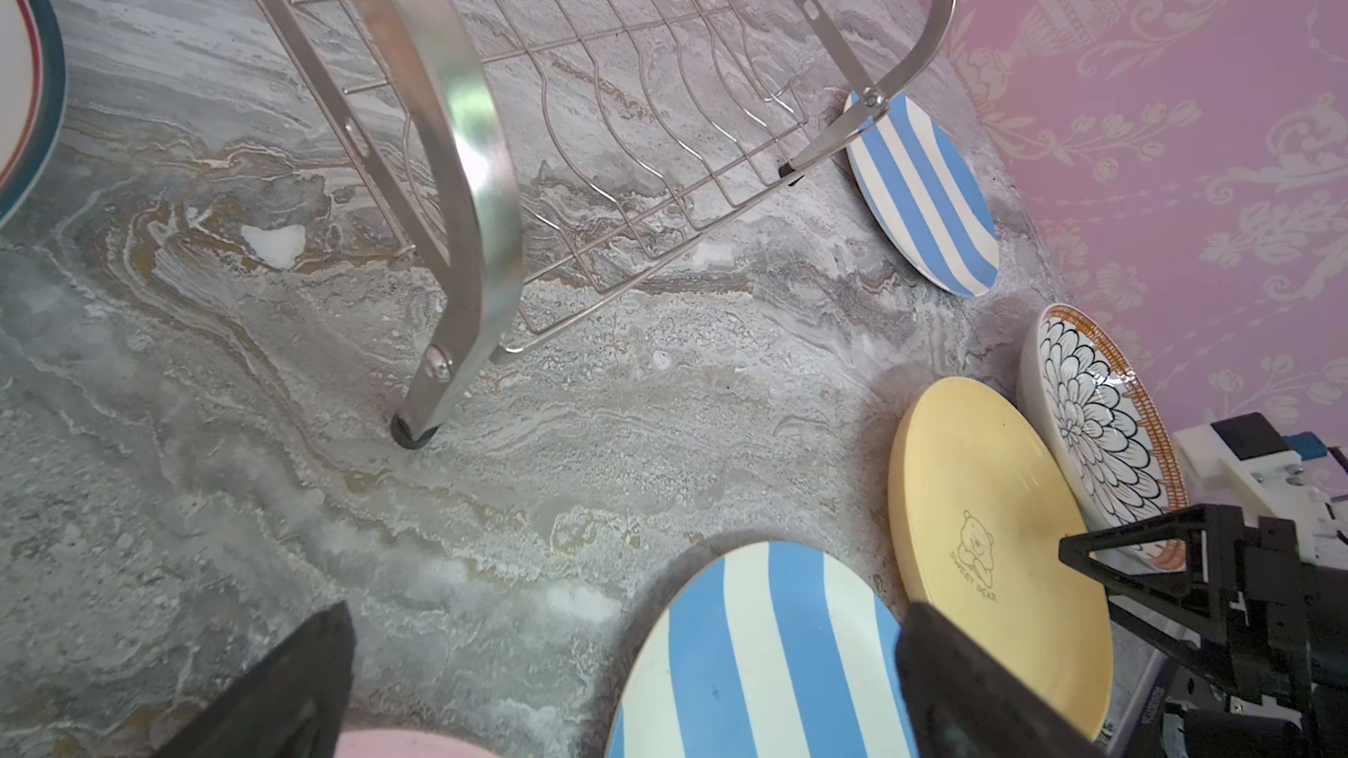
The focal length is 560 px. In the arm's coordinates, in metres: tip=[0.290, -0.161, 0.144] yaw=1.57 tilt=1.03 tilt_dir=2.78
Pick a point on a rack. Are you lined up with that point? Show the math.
Rack: pixel (482, 189)
Where the gripper would land if lowered straight down: (433, 624)
Offset right in the image ≈ -0.035 m, after correcting for the viewing angle (in raw pixels, the point is right of the landing spot)
Offset up in the image ≈ 0.070 m
Image right, in the arm's axes = (cos(yaw), sin(yaw)) = (cos(1.57), sin(1.57)) = (0.001, 1.000)
Image up, in the arm's axes = (-sin(yaw), cos(yaw)) = (-1.000, 0.001)
Move = offset right · image right + offset up · image up = -0.035 · (0.001, 1.000) + 0.070 · (-1.000, 0.001) = (-0.070, -0.035) m
New position = tip + move = (0.290, -0.161) + (-0.070, -0.035) = (0.220, -0.196) m
Distance to move = √((-0.070)² + (-0.035)²) = 0.078 m
Lined up (within 0.02 m)? 0.078 ≥ 0.02, so no
